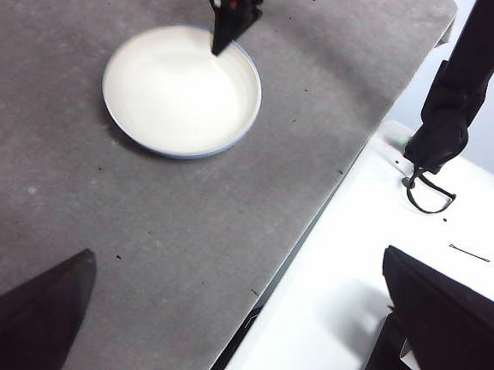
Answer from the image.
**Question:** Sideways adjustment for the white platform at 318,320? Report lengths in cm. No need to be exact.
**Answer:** Right 9 cm.

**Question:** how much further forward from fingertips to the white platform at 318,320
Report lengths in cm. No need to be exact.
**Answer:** Around 25 cm.

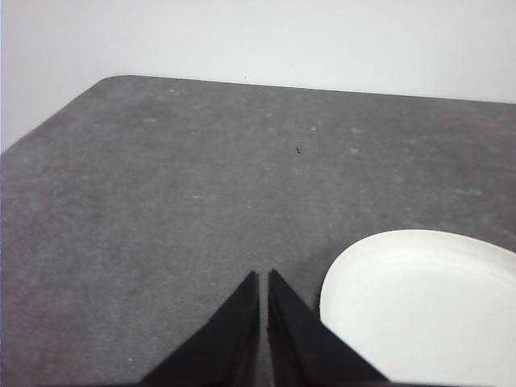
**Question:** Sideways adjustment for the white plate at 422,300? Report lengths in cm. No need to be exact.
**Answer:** Right 12 cm.

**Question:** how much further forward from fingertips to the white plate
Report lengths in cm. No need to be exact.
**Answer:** Around 13 cm.

